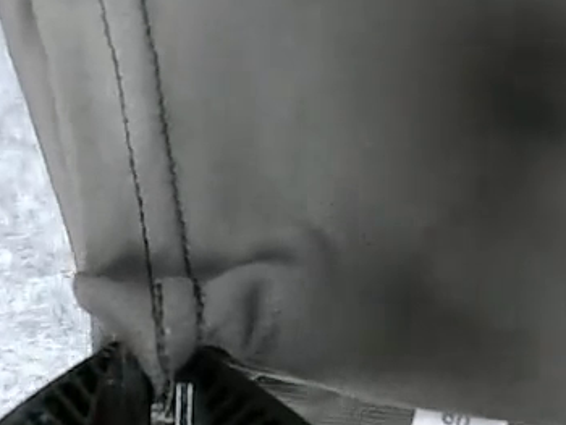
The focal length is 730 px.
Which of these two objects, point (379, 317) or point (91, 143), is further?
point (379, 317)

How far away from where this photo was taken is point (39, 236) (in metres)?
0.151

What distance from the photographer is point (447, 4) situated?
5.05 inches

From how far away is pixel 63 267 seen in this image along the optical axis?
0.156 m

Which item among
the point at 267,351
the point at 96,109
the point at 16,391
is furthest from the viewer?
the point at 16,391

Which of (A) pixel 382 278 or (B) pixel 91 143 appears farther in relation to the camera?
(A) pixel 382 278

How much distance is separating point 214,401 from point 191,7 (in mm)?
64

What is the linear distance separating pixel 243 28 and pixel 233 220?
0.118 ft

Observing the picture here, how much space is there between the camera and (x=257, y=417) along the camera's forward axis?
105mm

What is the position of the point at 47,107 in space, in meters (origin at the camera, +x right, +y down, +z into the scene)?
(-0.042, -0.019, 0.128)

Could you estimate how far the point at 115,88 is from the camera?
12.5 centimetres

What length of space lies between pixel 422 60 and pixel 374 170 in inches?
0.84

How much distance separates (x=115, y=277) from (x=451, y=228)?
6.6 cm

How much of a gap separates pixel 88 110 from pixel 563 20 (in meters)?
0.081

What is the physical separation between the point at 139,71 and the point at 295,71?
0.088 ft

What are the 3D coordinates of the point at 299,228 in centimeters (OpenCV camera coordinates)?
(0.3, 0.3, 14.4)

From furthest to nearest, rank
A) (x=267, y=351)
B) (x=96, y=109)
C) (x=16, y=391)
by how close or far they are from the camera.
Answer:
(x=16, y=391)
(x=267, y=351)
(x=96, y=109)

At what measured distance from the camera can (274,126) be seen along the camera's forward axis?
134 mm

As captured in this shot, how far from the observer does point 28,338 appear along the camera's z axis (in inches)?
6.56

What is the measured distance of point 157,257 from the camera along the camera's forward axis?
0.455 ft

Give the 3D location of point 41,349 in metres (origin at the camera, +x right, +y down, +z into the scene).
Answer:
(-0.057, 0.033, 0.169)

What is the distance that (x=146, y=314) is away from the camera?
135 millimetres
